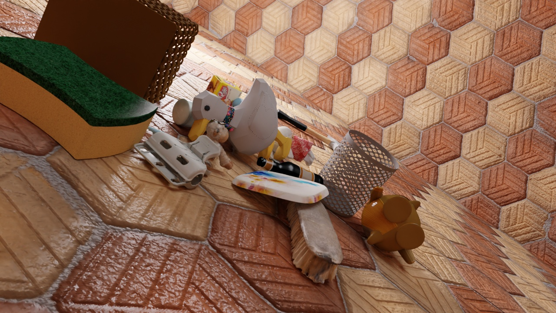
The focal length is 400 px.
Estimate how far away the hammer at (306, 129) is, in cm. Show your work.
Opposite edges: (277, 111), (337, 146)
Physical size across the line of sight ≈ 30.5 cm
Size in the image = √((337 - 277)² + (146 - 111)²) = 69 px
Depth = focal length · physical size / size in the image = 400 · 30.5 / 69 = 176.8 cm
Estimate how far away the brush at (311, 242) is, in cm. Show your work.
Opposite edges: (311, 203), (320, 283)
Physical size across the line of sight ≈ 15.6 cm
Size in the image = √((320 - 311)² + (283 - 203)²) = 81 px
Depth = focal length · physical size / size in the image = 400 · 15.6 / 81 = 77.0 cm
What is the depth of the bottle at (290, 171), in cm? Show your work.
Opposite edges: (256, 162), (323, 178)
Physical size across the line of sight ≈ 17.3 cm
Size in the image = √((323 - 256)² + (178 - 162)²) = 69 px
Depth = focal length · physical size / size in the image = 400 · 17.3 / 69 = 100.3 cm
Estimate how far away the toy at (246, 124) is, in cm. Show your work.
Opposite edges: (189, 137), (286, 137)
Physical size across the line of sight ≈ 23.9 cm
Size in the image = 286 - 189 = 97 px
Depth = focal length · physical size / size in the image = 400 · 23.9 / 97 = 98.6 cm
